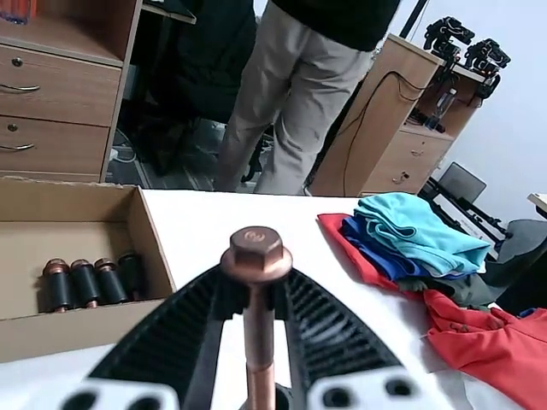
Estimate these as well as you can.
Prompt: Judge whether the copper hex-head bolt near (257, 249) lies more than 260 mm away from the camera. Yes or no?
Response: no

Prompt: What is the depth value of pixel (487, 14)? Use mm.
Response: 2485 mm

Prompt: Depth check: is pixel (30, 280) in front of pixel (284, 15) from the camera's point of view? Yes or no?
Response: yes

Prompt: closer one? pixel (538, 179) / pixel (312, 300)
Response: pixel (312, 300)

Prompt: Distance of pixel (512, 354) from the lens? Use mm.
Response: 390 mm

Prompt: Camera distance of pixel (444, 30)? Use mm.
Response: 1961 mm

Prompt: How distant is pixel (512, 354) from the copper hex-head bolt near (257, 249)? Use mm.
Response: 390 mm

